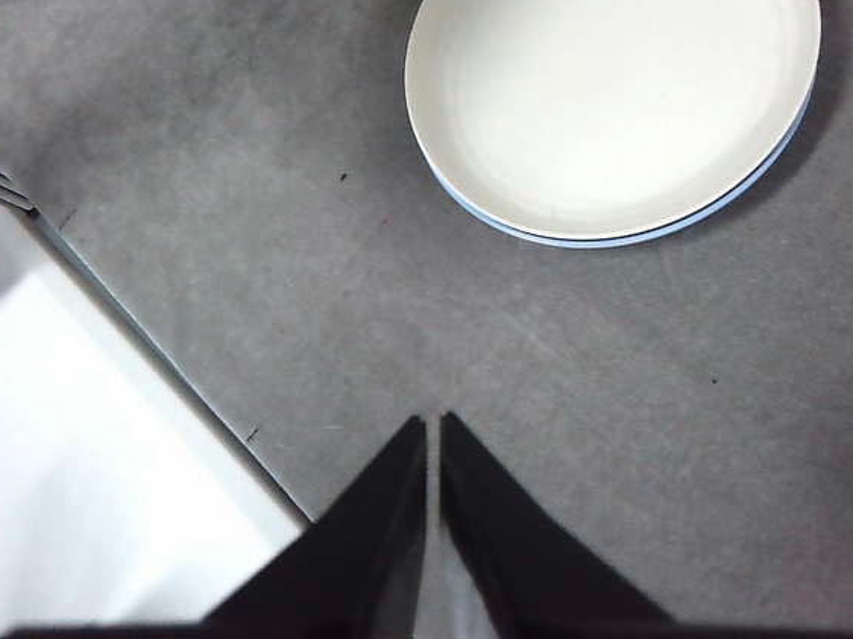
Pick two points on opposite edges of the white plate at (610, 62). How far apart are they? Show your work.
Real size ≈ 19.8 cm
Edge pixels: (406, 77), (812, 77)
Size in pixels = 812 - 406 = 406 px
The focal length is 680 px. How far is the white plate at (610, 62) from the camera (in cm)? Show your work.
Depth = focal length * real size / size in pixels = 680 * 19.8 / 406 = 33.2 cm
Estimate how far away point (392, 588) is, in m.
0.083
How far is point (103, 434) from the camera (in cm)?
40.7
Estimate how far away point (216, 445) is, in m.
0.381
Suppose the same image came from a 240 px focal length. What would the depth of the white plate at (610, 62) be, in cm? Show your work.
Depth = focal length * real size / size in pixels = 240 * 19.8 / 406 = 11.7 cm
